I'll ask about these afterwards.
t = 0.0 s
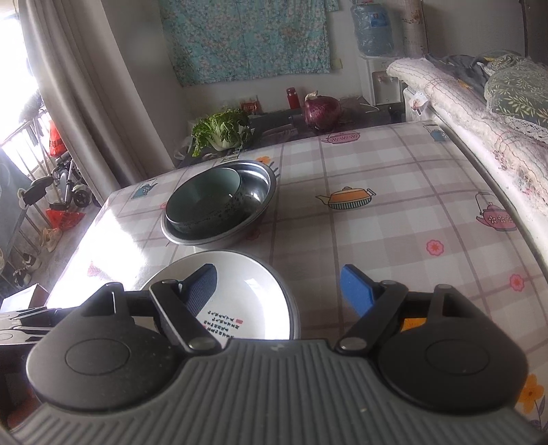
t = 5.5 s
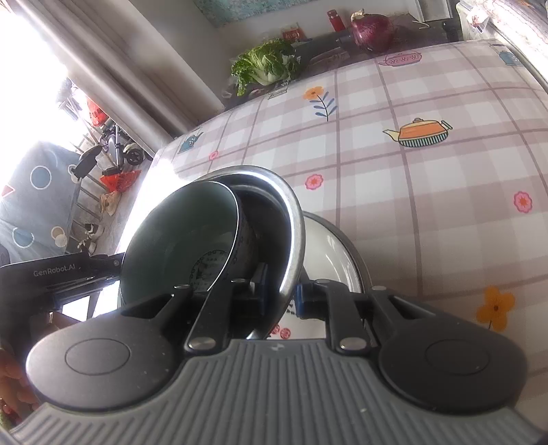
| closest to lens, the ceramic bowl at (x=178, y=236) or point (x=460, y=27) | ceramic bowl at (x=178, y=236) |
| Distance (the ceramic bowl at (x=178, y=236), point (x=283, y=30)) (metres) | 2.0 |
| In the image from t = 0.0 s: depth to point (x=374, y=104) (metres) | 1.7 |
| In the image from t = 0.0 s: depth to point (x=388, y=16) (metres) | 1.3 |
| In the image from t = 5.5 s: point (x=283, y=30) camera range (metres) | 1.6 |
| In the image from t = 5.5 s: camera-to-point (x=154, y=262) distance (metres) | 0.2 |
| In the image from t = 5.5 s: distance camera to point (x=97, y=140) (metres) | 1.9 |
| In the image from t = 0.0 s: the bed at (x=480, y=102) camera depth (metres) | 0.3 |
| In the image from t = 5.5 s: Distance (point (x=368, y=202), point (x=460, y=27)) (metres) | 0.7 |
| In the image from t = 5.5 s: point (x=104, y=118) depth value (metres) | 1.6 |
